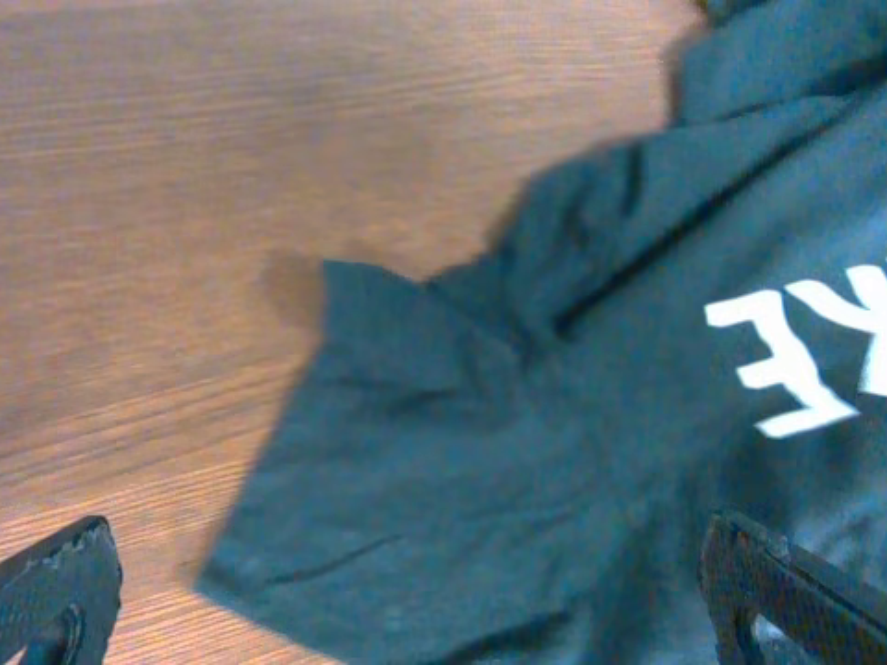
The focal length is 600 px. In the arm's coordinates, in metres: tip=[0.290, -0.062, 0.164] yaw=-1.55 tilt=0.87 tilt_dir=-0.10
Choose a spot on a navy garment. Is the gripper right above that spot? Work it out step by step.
Navy garment: at (714, 344)
Spot straight below the gripper: (352, 573)
Error right in the picture ≈ 0.192 m
Error up in the picture ≈ 0.118 m
Picture right, in the arm's axes = (cos(yaw), sin(yaw)) = (cos(-1.55), sin(-1.55)) = (0.021, -1.000)
Picture up, in the arm's axes = (-sin(yaw), cos(yaw)) = (1.000, 0.021)
Move = error right × picture right + error up × picture up = 0.192 × (0.021, -1.000) + 0.118 × (1.000, 0.021) = (0.122, -0.190) m
Goal = tip + move = (0.290, -0.062) + (0.122, -0.190) = (0.412, -0.252) m
Distance to move = √(0.122² + (-0.190)²) = 0.226 m
Lined up (within 0.02 m)? 0.226 ≥ 0.02, so no
